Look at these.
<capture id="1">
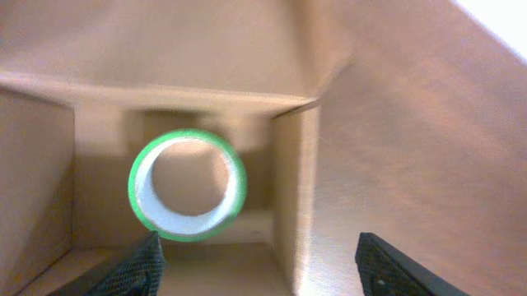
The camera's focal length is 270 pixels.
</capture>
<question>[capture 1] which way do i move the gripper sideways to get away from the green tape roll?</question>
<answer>right</answer>
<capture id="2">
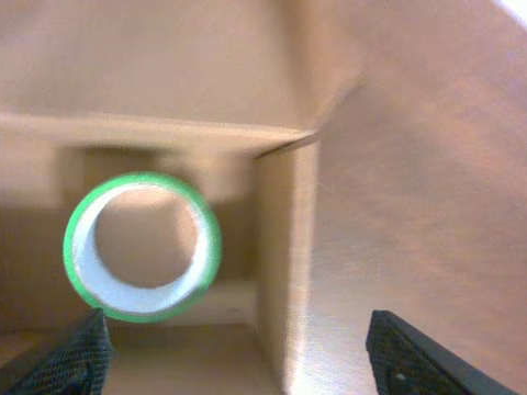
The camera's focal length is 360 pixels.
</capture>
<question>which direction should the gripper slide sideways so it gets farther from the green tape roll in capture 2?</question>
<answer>right</answer>
